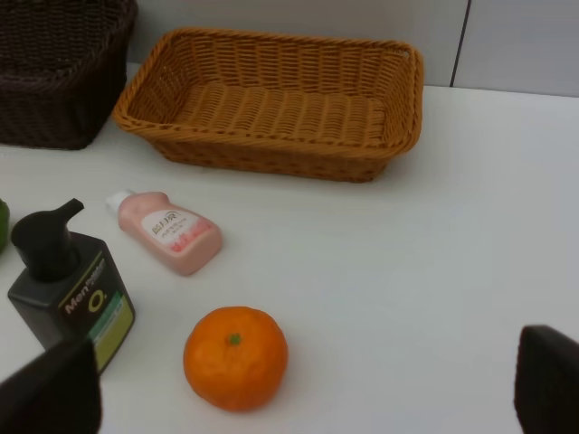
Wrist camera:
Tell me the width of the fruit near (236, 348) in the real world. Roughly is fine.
7 cm.
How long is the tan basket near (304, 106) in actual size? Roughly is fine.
29 cm.
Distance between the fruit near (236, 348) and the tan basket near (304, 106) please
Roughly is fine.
34 cm.
